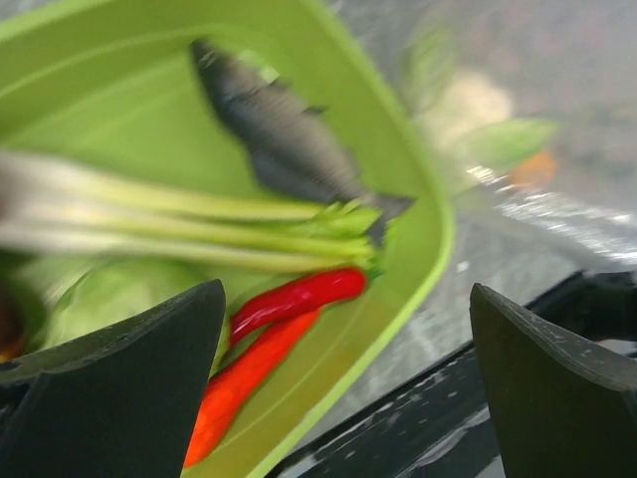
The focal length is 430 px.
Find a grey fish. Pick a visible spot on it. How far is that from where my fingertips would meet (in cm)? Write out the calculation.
Where the fingertips would meet: at (346, 292), depth ≈ 14.9 cm
Grey fish: at (281, 128), depth ≈ 32.2 cm
Ahead = object depth - fingertip depth = 32.2 - 14.9 = 17.3 cm
Right of the fingertips ≈ -5.6 cm
Down from the fingertips ≈ -10.2 cm
Straight-line distance = √(ahead² + right² + down²) = √(17.3² + (-5.6)² + (-10.2)²) = 20.8 cm
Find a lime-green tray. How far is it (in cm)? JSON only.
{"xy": [93, 90], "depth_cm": 29.7}
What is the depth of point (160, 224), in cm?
28.4
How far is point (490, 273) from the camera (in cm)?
46.4
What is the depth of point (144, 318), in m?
0.10
